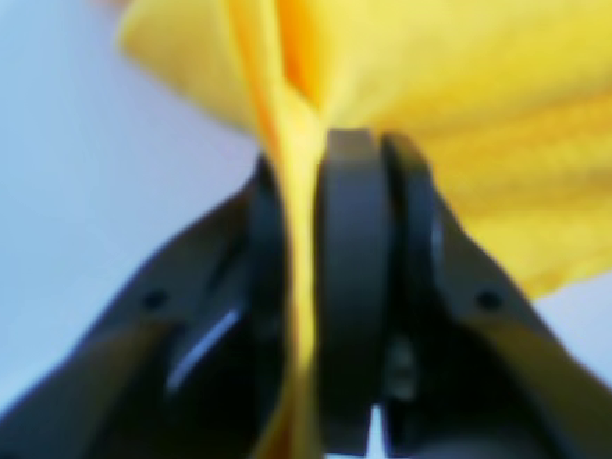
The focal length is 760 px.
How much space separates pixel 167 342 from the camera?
0.08 meters

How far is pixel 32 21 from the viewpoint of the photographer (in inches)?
7.85

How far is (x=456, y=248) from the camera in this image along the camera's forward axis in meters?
0.10

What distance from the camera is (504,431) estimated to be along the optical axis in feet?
0.24

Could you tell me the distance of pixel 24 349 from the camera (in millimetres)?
216

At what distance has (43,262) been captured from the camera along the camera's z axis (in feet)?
0.69

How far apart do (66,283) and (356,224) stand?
13.9cm

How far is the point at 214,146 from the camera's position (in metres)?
0.20

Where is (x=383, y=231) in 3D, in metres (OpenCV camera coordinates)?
(0.010, 0.000, 0.094)

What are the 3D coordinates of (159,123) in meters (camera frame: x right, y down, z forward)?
(-0.038, -0.028, 0.202)

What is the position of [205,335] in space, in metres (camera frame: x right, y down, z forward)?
(-0.011, 0.012, 0.085)

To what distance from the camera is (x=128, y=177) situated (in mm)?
205

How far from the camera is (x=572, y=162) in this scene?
17.7 cm
